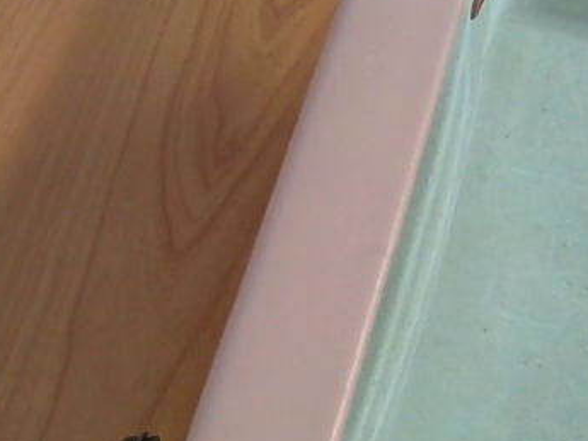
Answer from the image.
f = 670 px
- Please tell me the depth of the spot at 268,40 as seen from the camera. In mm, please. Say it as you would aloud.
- Two hundred forty-five millimetres.
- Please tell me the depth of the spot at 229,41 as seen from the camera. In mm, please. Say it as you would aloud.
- Two hundred forty-five millimetres.
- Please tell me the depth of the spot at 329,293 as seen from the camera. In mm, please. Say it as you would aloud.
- Sixty-eight millimetres.
